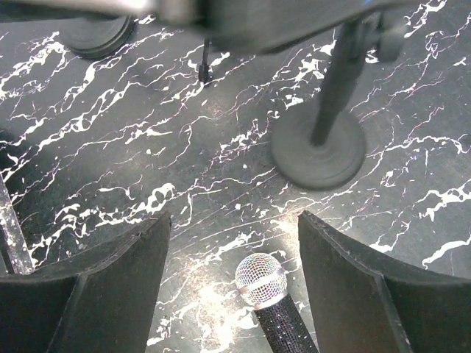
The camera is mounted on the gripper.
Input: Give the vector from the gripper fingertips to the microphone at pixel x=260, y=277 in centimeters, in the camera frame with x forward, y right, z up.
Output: [11.7, 2.5, -7.1]
